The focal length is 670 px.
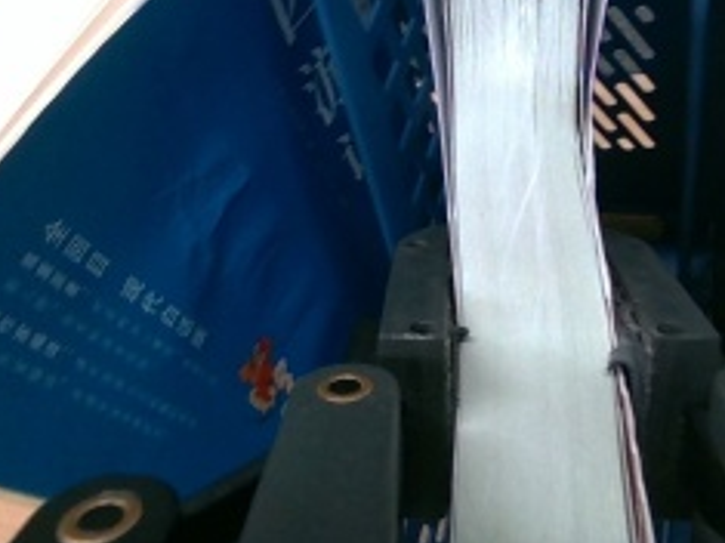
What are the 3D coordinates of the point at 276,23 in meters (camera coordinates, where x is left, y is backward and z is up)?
(0.022, -0.173, 0.064)

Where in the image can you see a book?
(522, 177)

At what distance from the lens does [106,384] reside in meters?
0.159

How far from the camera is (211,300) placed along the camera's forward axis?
0.599 ft

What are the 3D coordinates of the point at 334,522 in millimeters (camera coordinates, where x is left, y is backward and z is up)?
(2, -56, -20)

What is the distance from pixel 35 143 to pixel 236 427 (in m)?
0.100

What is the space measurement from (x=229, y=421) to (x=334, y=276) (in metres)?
0.061

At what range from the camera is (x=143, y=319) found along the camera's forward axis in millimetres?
164

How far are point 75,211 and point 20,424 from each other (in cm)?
4.3

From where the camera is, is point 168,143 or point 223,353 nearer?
point 168,143

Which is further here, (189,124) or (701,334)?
(189,124)

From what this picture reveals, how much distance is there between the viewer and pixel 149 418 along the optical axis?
0.171 meters

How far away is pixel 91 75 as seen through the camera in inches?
5.32

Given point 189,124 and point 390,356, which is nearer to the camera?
point 390,356

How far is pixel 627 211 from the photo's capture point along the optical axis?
0.341m

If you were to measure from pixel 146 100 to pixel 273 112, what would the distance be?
0.043 meters

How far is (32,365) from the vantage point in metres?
0.143

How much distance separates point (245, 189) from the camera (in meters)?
0.185
